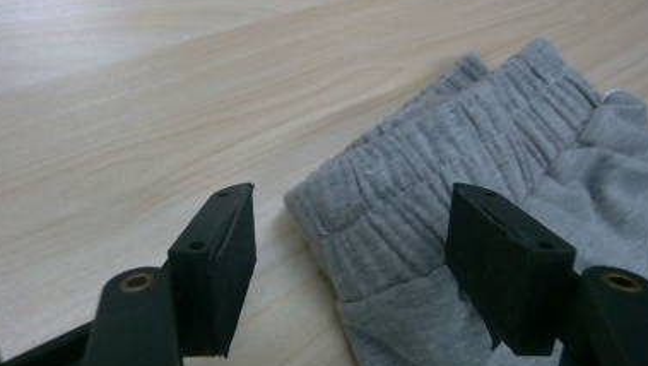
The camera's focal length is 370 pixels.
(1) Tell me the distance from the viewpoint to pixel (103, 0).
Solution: 169 millimetres
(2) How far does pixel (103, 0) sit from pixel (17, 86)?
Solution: 55 millimetres
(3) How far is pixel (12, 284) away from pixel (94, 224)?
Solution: 29 millimetres
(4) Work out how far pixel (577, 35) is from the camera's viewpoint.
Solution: 251 millimetres
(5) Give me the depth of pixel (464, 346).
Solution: 97 millimetres
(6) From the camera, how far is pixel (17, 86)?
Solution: 144 millimetres
